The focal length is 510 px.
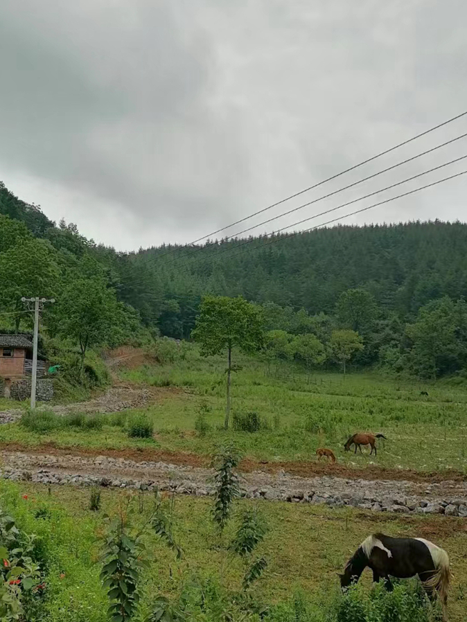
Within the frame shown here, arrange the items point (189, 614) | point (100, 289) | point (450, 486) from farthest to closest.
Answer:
point (100, 289), point (450, 486), point (189, 614)

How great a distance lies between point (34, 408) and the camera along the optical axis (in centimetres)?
2265

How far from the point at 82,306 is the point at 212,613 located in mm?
34769

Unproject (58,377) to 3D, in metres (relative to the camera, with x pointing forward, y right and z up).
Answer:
(34.69, -12.02, -4.51)

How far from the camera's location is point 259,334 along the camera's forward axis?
947 inches

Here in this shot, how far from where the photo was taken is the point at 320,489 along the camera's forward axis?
14.2 meters

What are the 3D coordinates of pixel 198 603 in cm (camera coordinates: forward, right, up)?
(640, -44, -349)

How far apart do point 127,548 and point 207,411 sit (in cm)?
2351

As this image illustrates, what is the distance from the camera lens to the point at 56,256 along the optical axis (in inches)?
2642

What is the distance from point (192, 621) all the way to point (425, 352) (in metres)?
73.3

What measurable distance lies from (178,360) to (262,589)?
5458 cm

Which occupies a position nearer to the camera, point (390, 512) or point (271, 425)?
point (390, 512)

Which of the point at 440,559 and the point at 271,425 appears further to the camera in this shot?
the point at 271,425

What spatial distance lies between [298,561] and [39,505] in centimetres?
439

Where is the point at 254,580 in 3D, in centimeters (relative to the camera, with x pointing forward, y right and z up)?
(782, 29, -392)

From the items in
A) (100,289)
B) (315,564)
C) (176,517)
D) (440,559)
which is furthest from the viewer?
(100,289)

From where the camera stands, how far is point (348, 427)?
83.1 feet

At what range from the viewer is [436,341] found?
2904 inches

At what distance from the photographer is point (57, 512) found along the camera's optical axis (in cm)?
841

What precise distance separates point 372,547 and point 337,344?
72.8m

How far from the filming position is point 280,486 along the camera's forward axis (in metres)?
14.3

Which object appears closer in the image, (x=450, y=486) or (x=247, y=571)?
(x=247, y=571)

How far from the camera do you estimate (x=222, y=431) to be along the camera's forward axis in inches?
877
